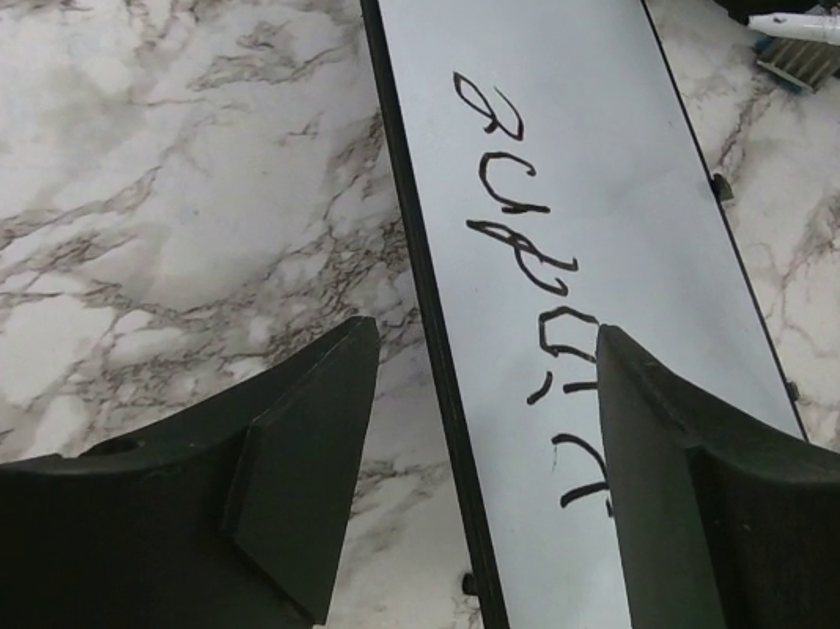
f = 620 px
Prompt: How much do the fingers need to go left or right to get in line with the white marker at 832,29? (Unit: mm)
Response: right: 123

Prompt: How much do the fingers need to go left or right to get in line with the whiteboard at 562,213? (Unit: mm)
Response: right: 31

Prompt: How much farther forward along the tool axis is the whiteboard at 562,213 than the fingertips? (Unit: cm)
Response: 10.8

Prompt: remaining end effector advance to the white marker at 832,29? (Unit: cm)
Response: 12.2

